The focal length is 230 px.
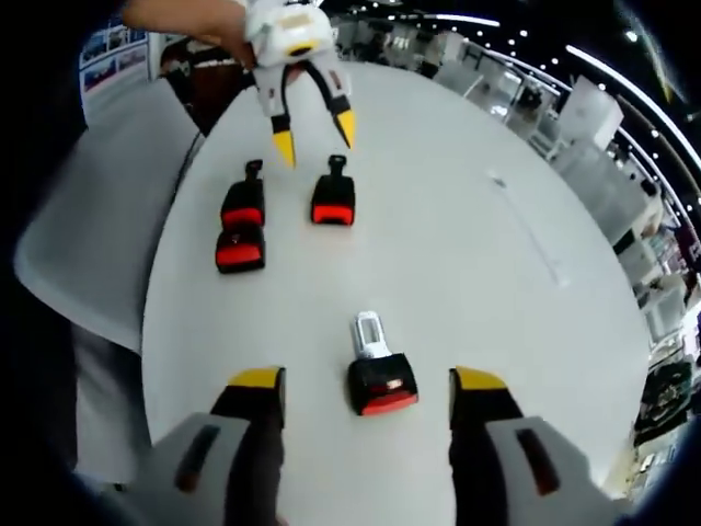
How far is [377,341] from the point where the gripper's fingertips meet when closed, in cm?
6.9

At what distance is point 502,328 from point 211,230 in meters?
0.368

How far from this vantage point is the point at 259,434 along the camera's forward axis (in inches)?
2.28

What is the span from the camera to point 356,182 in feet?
1.057

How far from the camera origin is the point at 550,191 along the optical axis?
0.503 metres

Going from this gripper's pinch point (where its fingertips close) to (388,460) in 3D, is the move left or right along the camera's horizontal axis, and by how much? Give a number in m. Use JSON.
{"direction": "right", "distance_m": 0.021}

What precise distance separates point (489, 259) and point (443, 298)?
109 mm

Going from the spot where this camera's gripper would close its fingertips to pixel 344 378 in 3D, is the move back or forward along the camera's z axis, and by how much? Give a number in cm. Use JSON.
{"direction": "forward", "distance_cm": 5.7}

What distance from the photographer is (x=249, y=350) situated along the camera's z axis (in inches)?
7.10

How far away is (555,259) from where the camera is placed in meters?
0.324

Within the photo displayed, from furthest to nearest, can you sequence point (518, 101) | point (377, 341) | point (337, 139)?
point (518, 101)
point (337, 139)
point (377, 341)

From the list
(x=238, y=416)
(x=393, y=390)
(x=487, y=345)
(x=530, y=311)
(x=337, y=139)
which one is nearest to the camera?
(x=238, y=416)

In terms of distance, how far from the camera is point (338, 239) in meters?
0.261

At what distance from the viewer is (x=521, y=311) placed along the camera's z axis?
0.811ft

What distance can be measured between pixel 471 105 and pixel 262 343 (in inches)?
53.01

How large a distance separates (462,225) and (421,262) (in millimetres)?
110

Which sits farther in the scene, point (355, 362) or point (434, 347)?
point (434, 347)

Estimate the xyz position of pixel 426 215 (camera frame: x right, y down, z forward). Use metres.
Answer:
(0.095, -0.074, 0.308)

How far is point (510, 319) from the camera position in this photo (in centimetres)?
23.9

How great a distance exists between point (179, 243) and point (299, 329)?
0.625ft

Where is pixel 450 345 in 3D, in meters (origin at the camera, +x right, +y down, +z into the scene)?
(0.093, 0.078, 0.212)

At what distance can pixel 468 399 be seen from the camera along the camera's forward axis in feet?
0.239

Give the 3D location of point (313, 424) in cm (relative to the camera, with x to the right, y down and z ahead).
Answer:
(-3.7, 12.8, 15.6)

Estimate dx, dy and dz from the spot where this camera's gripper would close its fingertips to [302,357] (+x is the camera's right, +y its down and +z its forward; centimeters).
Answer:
(-5.2, 1.5, 6.1)

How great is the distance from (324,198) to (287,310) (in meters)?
0.130

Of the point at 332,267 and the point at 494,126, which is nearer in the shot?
the point at 332,267

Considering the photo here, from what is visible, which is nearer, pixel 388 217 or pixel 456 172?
pixel 388 217
